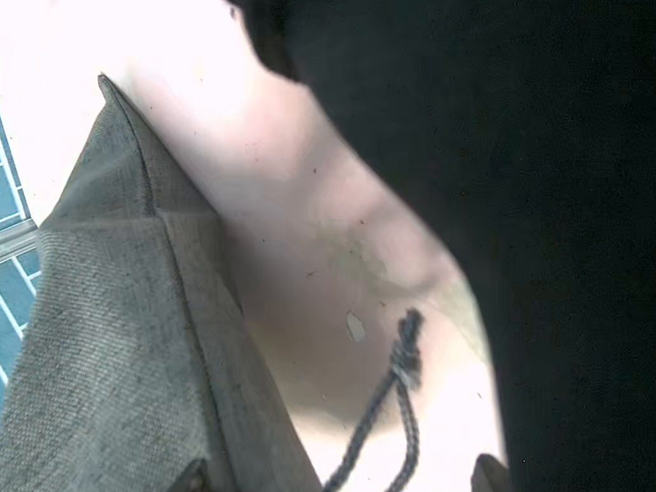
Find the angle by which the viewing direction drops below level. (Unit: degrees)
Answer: 35
